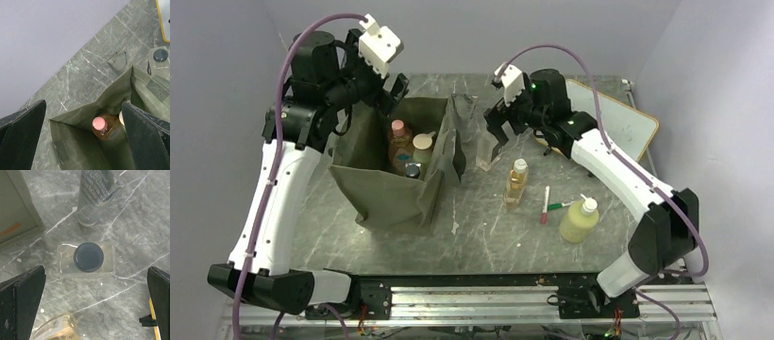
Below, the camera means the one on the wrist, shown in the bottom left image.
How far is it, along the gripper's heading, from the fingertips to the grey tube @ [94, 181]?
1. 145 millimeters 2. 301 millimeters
1
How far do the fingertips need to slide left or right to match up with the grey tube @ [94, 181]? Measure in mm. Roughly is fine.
9 millimeters to the left
